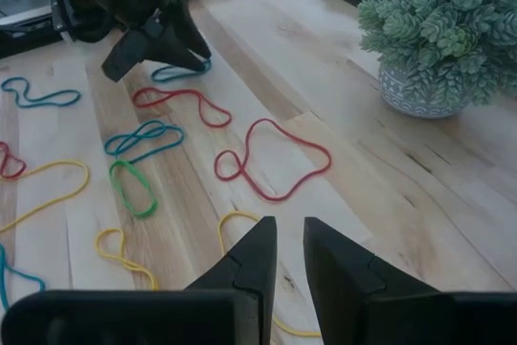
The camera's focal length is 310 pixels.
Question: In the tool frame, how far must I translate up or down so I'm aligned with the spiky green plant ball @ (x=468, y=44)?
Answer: up: 6.5 centimeters

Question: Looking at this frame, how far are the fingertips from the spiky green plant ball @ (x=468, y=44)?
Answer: 20.1 centimeters

